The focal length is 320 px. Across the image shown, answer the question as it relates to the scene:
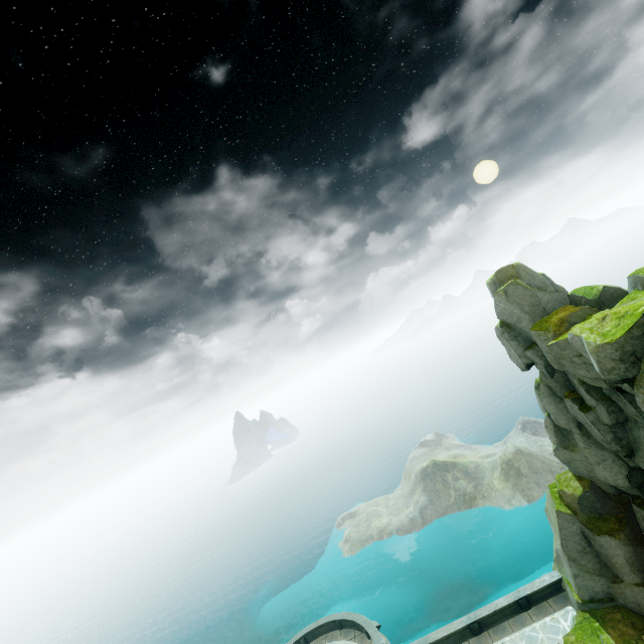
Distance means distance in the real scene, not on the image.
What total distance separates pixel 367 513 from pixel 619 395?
2456 inches

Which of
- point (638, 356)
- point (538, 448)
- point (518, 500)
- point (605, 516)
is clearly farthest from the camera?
point (538, 448)

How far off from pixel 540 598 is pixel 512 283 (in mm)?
21535

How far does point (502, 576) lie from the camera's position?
42062 millimetres

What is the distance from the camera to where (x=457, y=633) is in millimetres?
22141

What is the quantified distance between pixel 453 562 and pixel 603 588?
35.3 metres

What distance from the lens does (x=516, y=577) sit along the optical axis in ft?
135

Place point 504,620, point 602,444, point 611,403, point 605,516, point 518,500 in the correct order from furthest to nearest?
point 518,500
point 504,620
point 605,516
point 602,444
point 611,403

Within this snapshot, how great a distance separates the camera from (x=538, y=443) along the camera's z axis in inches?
2156

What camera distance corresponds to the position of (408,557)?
172 ft

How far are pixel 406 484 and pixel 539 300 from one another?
63.0 m

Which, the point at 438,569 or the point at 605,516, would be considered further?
the point at 438,569

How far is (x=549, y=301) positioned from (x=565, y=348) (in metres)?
4.63

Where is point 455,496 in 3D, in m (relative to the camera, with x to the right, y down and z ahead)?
(22.66, 29.67, 54.72)

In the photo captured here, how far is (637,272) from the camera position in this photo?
13.9 metres

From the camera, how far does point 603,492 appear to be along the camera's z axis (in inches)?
785

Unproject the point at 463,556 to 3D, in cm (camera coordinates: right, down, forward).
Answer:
(2097, 3484, 4775)

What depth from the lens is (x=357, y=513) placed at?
68375 mm

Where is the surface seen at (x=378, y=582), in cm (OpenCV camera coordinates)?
(905, 4143, 5128)

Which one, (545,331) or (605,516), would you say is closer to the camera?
(545,331)

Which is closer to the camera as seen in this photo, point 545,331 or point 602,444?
point 545,331

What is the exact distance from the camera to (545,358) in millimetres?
18266

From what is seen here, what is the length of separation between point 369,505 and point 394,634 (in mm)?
25604
